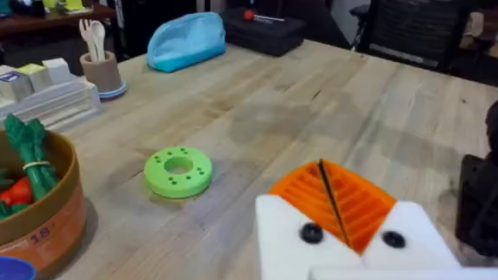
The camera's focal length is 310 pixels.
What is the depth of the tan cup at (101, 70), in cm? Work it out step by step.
True size ~ 5.5 cm
Edge pixels: (85, 75), (117, 67)
Apparent size = sqrt((117 - 85)**2 + (75 - 67)**2) = 33 px
Distance from the camera = focal length * true size / apparent size = 310 * 5.5 / 33 = 51.7 cm
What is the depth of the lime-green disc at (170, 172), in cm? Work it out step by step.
True size ~ 8.5 cm
Edge pixels: (144, 172), (211, 172)
Apparent size = 211 - 144 = 67 px
Distance from the camera = focal length * true size / apparent size = 310 * 8.5 / 67 = 39.3 cm
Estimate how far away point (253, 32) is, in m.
0.801
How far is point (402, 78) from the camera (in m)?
0.764
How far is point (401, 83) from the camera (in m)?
0.739
